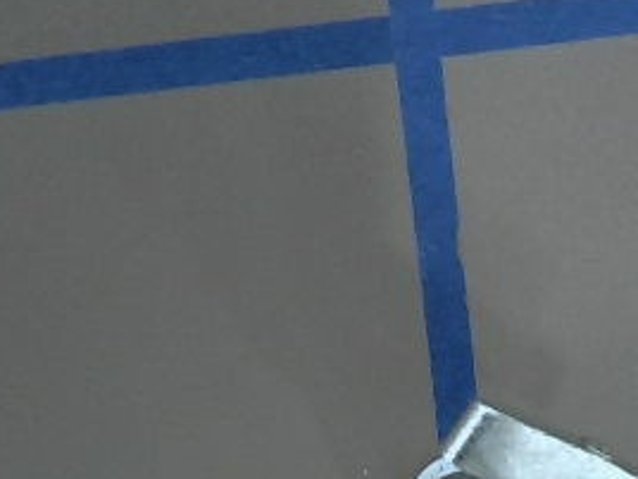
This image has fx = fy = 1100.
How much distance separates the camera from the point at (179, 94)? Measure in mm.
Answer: 244mm
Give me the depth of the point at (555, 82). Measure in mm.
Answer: 234mm
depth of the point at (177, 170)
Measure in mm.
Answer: 246mm
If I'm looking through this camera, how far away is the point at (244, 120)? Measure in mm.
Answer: 243mm
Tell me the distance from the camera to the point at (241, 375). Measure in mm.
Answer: 250mm
